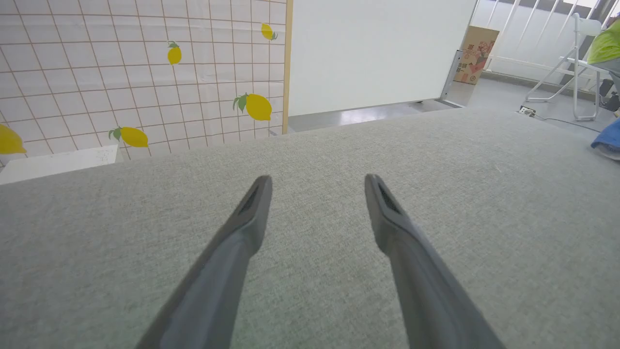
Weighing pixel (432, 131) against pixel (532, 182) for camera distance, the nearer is pixel (532, 182).
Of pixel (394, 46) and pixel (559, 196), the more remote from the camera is pixel (394, 46).
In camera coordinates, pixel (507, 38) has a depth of 101.9 inches.
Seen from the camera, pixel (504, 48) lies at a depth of 104.1 inches.
